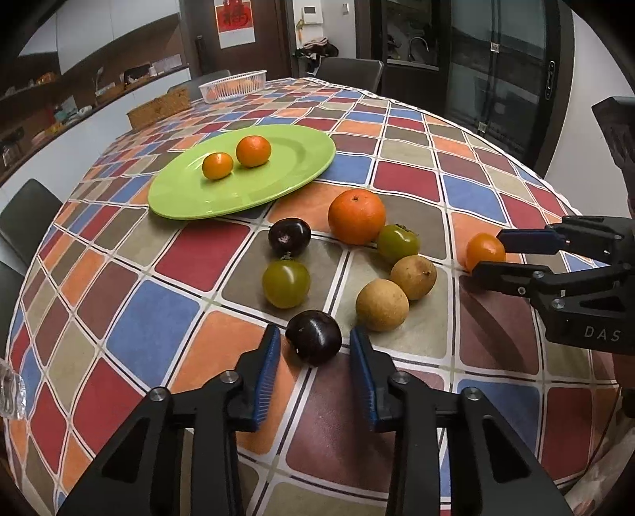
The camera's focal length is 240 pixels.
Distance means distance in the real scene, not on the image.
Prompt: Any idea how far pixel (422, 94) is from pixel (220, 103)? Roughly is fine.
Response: 215 centimeters.

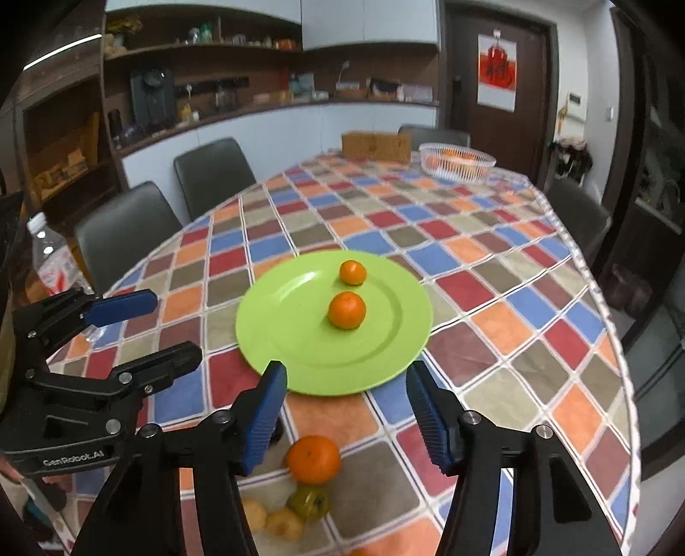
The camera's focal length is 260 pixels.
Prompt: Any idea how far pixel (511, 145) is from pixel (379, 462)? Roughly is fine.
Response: 245 centimeters.

